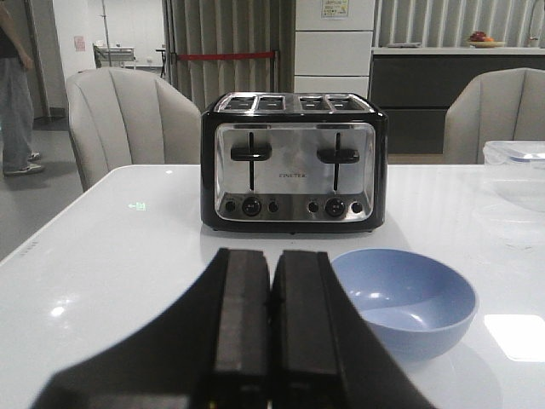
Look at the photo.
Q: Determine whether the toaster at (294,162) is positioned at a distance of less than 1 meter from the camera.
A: yes
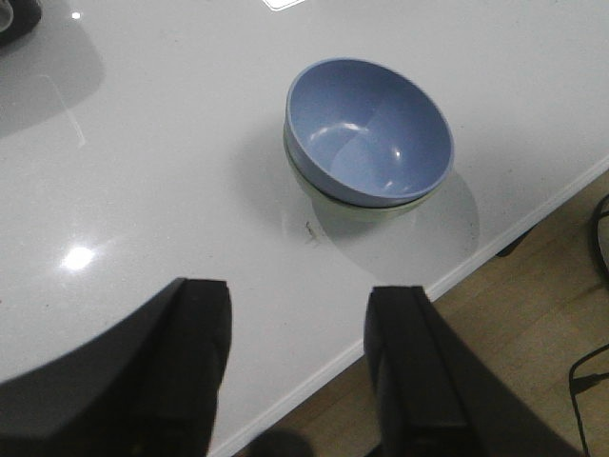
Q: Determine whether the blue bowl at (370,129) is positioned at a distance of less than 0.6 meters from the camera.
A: yes
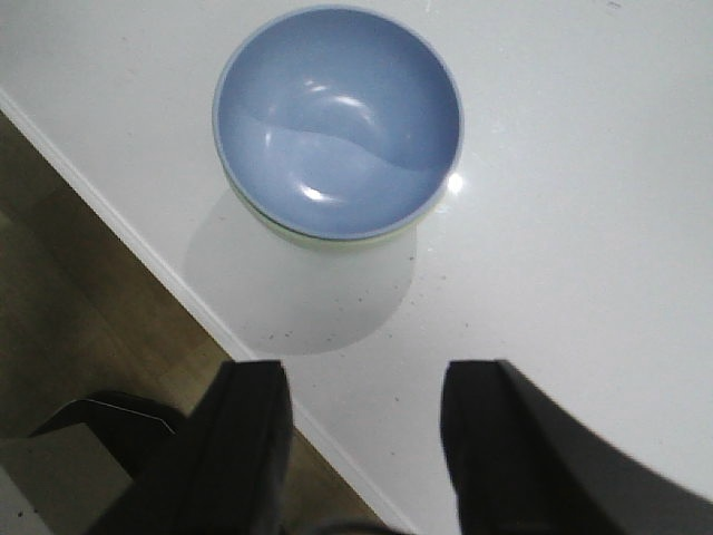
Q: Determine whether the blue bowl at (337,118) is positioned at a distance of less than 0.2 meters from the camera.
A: no
